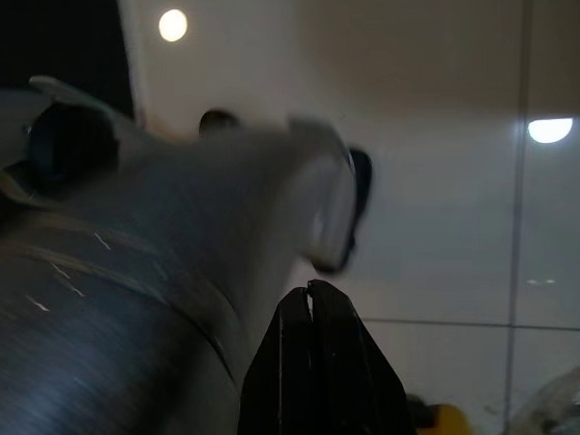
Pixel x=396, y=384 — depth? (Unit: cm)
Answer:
7.4cm
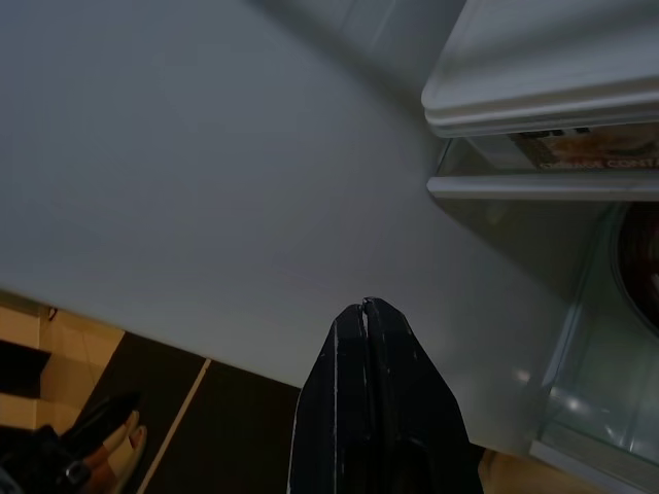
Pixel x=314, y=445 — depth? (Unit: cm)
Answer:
6.4cm
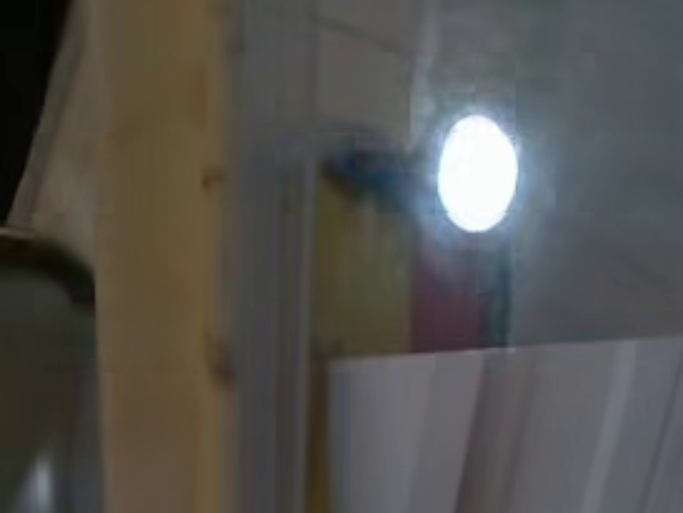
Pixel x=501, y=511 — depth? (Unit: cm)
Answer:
6.6cm
